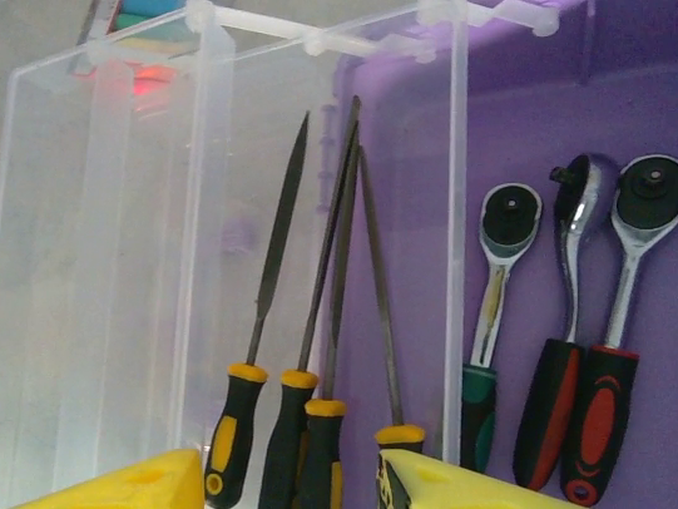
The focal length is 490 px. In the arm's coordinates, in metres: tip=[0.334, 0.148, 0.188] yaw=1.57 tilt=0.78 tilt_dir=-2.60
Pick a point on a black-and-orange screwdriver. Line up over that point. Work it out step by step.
Black-and-orange screwdriver: pixel (229, 451)
Spot straight below the gripper: (407, 433)
Error right in the image: about -0.074 m
Error up in the image: about -0.009 m
Image right, in the arm's axes = (cos(yaw), sin(yaw)) = (cos(1.57), sin(1.57)) = (0.001, 1.000)
Image up, in the arm's axes = (-sin(yaw), cos(yaw)) = (-1.000, 0.001)
Move = error right * image right + error up * image up = -0.074 * (0.001, 1.000) + (-0.009) * (-1.000, 0.001) = (0.009, -0.074) m
New position = tip + move = (0.334, 0.148) + (0.009, -0.074) = (0.343, 0.074) m
Length of the move = sqrt(0.009^2 + (-0.074)^2) = 0.075 m
Lined up to begin with (within 0.02 m)? 0.075 >= 0.02, so no
